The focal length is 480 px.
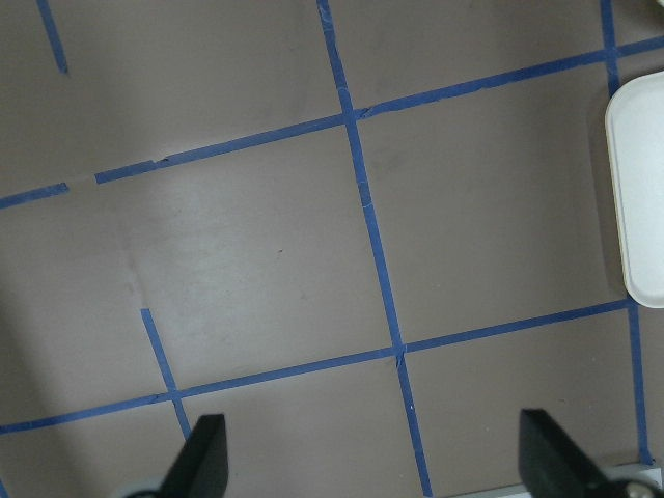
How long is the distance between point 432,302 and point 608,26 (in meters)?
0.293

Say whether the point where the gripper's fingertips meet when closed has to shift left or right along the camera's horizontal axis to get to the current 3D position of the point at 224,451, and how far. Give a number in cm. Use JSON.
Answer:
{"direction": "left", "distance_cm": 4.5}

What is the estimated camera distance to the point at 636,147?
0.441m

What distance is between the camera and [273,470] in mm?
541

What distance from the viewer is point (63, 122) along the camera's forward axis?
453mm

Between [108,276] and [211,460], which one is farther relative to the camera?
[108,276]

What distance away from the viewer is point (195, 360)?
0.510m

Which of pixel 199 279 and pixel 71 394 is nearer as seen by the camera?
pixel 199 279

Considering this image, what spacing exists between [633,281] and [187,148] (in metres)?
0.450

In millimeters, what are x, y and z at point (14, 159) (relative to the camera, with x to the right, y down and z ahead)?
(-309, -87, 463)

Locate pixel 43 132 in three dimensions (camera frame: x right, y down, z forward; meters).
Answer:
(-0.276, -0.111, 0.456)

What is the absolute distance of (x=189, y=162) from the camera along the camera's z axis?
0.459 m

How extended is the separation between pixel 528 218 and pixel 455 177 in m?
0.081

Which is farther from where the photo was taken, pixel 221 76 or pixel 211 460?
pixel 221 76

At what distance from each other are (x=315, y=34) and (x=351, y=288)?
0.240 m

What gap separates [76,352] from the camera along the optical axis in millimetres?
512

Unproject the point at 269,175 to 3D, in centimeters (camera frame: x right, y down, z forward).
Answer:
(-6.2, -7.0, 46.0)

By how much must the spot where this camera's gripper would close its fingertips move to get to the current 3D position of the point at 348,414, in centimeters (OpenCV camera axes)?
(0.3, 12.1, 36.1)

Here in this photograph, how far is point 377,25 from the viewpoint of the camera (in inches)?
16.71

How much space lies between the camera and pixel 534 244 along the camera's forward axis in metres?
0.469

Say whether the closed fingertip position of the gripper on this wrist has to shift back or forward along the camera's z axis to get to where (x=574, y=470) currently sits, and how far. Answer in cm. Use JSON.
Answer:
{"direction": "back", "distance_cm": 4.8}

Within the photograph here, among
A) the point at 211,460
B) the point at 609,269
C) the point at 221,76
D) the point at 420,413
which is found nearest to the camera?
the point at 211,460

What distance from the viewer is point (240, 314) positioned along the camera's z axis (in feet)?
1.627

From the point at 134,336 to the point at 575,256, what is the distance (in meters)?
0.454

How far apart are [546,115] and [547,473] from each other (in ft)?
1.268

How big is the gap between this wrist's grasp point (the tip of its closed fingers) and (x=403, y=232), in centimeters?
32.3

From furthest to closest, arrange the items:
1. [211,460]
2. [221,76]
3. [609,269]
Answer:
1. [609,269]
2. [221,76]
3. [211,460]
